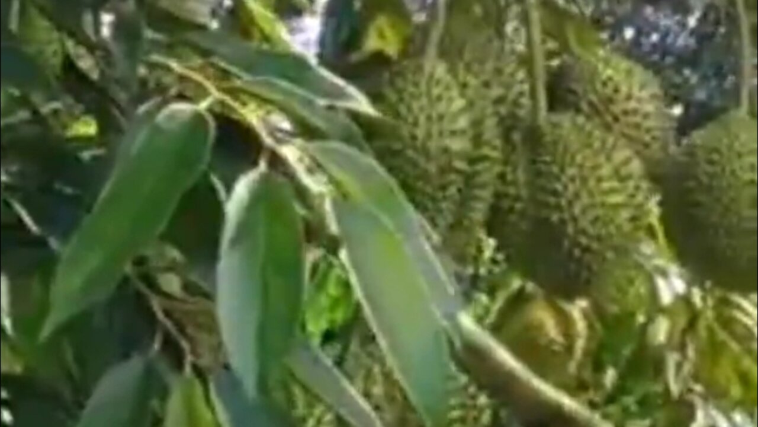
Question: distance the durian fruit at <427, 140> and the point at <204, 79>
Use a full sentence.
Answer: A string stretched from the durian fruit at <427, 140> to the point at <204, 79> would measure 0.50 metres.

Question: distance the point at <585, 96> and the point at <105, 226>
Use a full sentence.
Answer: A string stretched from the point at <585, 96> to the point at <105, 226> would measure 0.95 metres.

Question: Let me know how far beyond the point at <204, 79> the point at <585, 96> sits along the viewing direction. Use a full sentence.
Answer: Seen from the camera, the point at <585, 96> lies further off than the point at <204, 79> by about 0.67 metres.

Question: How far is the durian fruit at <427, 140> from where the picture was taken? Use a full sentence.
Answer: The durian fruit at <427, 140> sits 2.87 metres from the camera.

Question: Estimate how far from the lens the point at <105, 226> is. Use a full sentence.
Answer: The camera depth at the point at <105, 226> is 2.26 metres.

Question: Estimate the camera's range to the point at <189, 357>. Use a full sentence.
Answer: From the viewpoint of this photo, the point at <189, 357> is 2.49 metres away.

